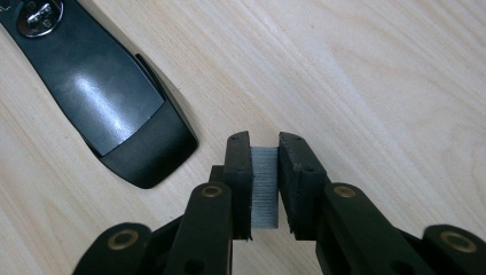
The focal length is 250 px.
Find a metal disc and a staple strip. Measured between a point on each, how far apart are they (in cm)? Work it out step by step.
Metal disc: at (39, 15), depth ≈ 13.2 cm
Staple strip: at (264, 189), depth ≈ 9.5 cm
Offset in the image plane ≈ 14.4 cm
Depth offset = 13.2 − 9.5 = 3.7 cm
Straight-line distance = √(offset in the image plane² + depth offset²) = √(14.4² + 3.7²) = 14.9 cm
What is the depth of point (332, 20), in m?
0.138
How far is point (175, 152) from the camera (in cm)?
12.8
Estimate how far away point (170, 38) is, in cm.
14.3
